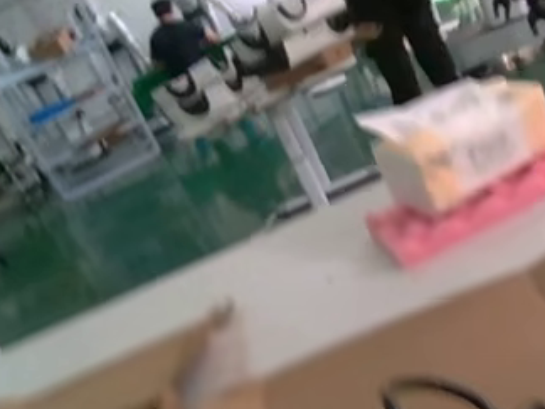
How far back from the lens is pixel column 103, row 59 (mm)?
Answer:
5867
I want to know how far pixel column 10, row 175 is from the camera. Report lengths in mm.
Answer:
6293
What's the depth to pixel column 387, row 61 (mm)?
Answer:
2744
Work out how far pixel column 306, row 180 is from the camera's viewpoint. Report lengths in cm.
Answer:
210.1
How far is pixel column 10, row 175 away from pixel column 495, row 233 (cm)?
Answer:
623.6
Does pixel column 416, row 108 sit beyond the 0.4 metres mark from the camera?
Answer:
Yes.
